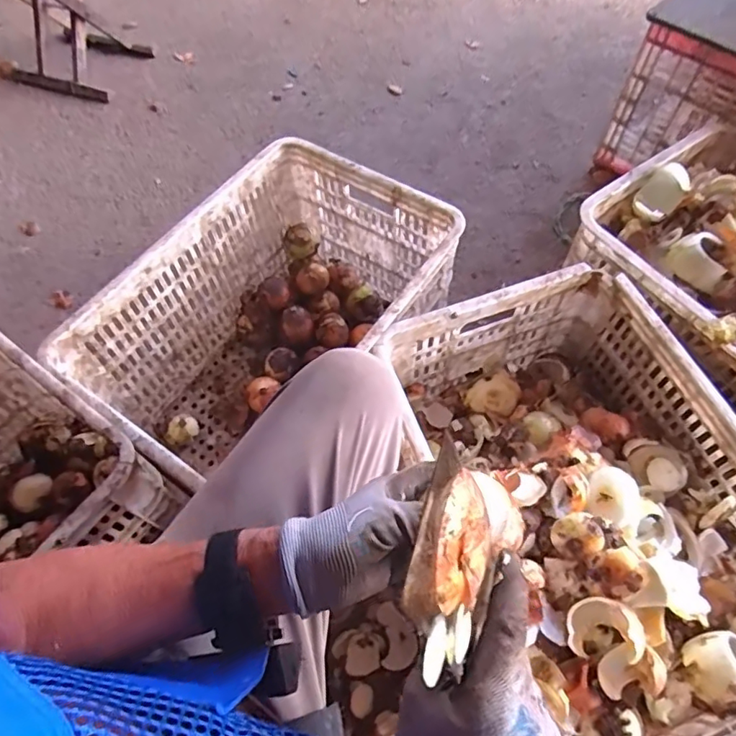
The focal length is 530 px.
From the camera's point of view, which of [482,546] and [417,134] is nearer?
[482,546]

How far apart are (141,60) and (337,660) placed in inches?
65.96

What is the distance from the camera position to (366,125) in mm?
1307

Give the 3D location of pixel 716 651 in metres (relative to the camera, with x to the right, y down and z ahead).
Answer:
(0.338, 0.275, 0.510)

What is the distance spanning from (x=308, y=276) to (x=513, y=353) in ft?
1.258

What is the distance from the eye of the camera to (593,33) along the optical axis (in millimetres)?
1579

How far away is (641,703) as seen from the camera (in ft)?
1.815

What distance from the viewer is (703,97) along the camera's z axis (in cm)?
100.7

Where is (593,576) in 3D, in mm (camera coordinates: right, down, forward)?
(233, 215, 543)

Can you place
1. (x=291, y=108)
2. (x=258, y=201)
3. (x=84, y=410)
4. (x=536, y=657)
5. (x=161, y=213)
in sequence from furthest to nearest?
1. (x=291, y=108)
2. (x=161, y=213)
3. (x=258, y=201)
4. (x=84, y=410)
5. (x=536, y=657)

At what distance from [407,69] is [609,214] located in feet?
3.074

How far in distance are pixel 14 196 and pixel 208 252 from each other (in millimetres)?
790

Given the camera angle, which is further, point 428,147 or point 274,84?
point 274,84

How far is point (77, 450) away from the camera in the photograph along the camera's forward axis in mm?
841

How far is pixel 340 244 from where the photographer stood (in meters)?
0.999

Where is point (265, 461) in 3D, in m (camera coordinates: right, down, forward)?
(-0.085, 0.078, 0.437)

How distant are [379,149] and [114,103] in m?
0.775

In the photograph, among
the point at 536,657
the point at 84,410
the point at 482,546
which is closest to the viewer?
the point at 482,546

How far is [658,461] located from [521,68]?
1.256m

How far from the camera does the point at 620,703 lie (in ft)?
1.748

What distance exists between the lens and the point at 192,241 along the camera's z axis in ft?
2.603

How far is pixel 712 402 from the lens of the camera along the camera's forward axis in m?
0.614

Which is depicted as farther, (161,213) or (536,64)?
(536,64)
